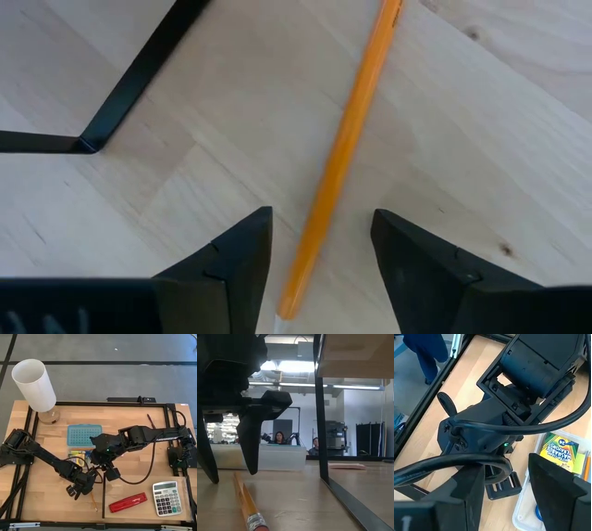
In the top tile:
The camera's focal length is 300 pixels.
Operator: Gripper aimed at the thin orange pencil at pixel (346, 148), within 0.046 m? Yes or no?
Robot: Yes.
